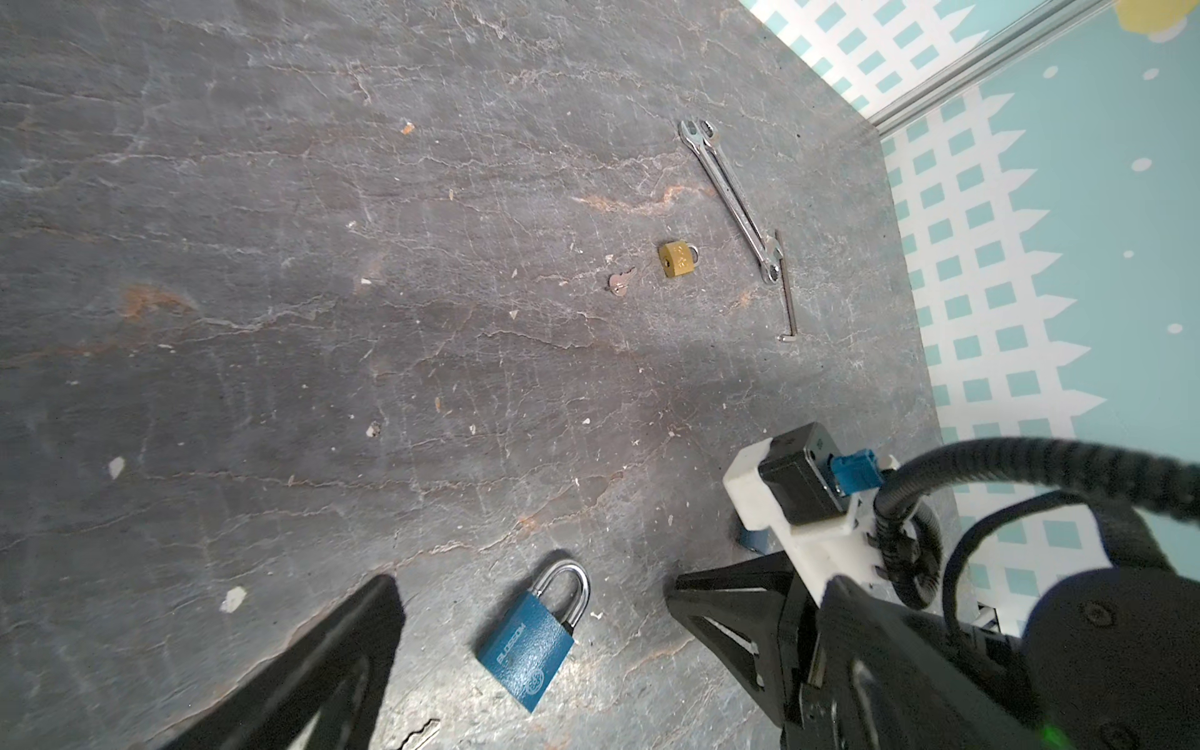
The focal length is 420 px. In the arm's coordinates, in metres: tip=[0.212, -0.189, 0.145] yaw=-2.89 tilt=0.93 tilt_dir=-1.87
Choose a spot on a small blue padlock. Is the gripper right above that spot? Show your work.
Small blue padlock: at (522, 654)
Where the gripper would land: (438, 546)
Error right in the image ≈ 0.040 m
Error up in the image ≈ -0.046 m
Image right, in the arm's axes = (cos(yaw), sin(yaw)) = (cos(-2.89), sin(-2.89)) = (-0.969, -0.249)
Image up, in the arm's axes = (-sin(yaw), cos(yaw)) = (0.249, -0.969)
Move = error right * image right + error up * image up = 0.040 * (-0.969, -0.249) + (-0.046) * (0.249, -0.969) = (-0.050, 0.035) m
Goal = tip + move = (0.212, -0.189) + (-0.050, 0.035) = (0.162, -0.154) m
Distance to move = sqrt((-0.050)^2 + 0.035^2) = 0.061 m
Lined up (within 0.02 m)? 0.061 >= 0.02, so no
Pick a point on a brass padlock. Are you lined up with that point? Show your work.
Brass padlock: at (677, 254)
Where the gripper would land: (438, 546)
Error right in the image ≈ 0.156 m
Error up in the image ≈ 0.190 m
Image right, in the arm's axes = (cos(yaw), sin(yaw)) = (cos(-2.89), sin(-2.89)) = (-0.969, -0.249)
Image up, in the arm's axes = (-sin(yaw), cos(yaw)) = (0.249, -0.969)
Move = error right * image right + error up * image up = 0.156 * (-0.969, -0.249) + 0.190 * (0.249, -0.969) = (-0.104, -0.223) m
Goal = tip + move = (0.212, -0.189) + (-0.104, -0.223) = (0.108, -0.412) m
Distance to move = sqrt((-0.104)^2 + (-0.223)^2) = 0.246 m
Lined up (within 0.02 m)? 0.246 >= 0.02, so no
